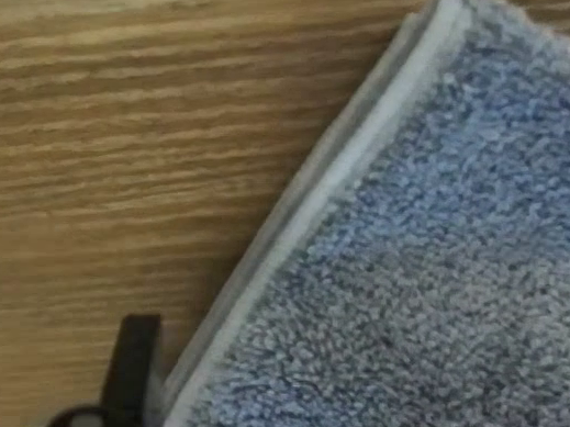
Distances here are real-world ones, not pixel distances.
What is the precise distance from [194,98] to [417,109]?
0.179 ft

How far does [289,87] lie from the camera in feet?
0.644

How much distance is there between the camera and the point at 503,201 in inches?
7.24

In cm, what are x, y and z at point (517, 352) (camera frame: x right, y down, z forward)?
(5.5, 3.3, 19.1)

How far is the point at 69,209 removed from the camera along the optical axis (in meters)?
0.203

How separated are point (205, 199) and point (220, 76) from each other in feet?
0.100

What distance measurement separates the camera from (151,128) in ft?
0.651

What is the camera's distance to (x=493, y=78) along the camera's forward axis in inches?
6.89

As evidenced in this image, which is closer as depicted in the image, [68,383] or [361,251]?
[361,251]

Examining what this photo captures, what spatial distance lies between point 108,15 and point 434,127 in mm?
81

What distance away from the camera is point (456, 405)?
0.194 meters

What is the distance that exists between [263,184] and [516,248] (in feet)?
0.204

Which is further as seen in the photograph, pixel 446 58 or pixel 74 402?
pixel 74 402

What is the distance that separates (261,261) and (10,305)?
0.071m

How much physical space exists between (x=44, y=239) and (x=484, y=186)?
109 millimetres

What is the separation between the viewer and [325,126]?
19.8 centimetres

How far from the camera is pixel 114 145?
0.199m

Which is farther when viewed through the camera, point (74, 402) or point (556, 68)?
point (74, 402)

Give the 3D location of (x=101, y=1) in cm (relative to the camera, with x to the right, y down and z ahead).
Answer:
(-4.4, -5.0, 19.3)

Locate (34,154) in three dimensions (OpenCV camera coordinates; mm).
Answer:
(-63, -15, 200)

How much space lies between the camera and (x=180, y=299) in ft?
0.680
